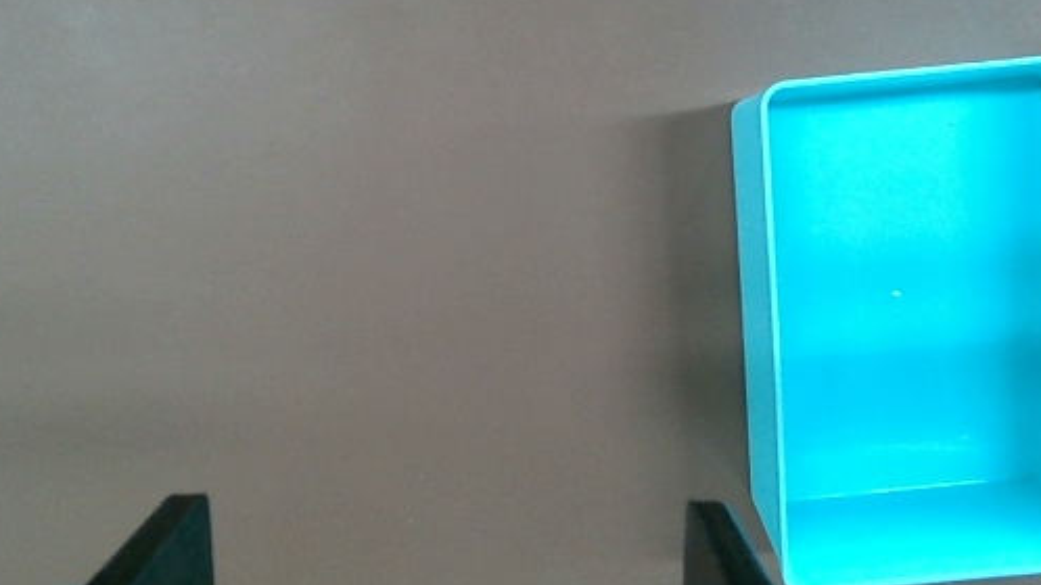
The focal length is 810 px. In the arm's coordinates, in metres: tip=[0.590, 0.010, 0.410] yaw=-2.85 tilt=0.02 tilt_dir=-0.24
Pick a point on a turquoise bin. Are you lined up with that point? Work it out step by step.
Turquoise bin: at (755, 306)
Going straight down, the gripper lands at: (496, 245)
Offset right in the image ≈ 0.174 m
Offset up in the image ≈ -0.037 m
Image right, in the arm's axes = (cos(yaw), sin(yaw)) = (cos(-2.85), sin(-2.85)) = (-0.958, -0.287)
Image up, in the arm's axes = (-sin(yaw), cos(yaw)) = (0.287, -0.958)
Move = offset right * image right + offset up * image up = 0.174 * (-0.958, -0.287) + (-0.037) * (0.287, -0.958) = (-0.177, -0.014) m
Target = tip + move = (0.590, 0.010) + (-0.177, -0.014) = (0.413, -0.004) m
Length of the move = sqrt((-0.177)^2 + (-0.014)^2) = 0.178 m
Lined up (within 0.02 m)? 0.178 >= 0.02, so no
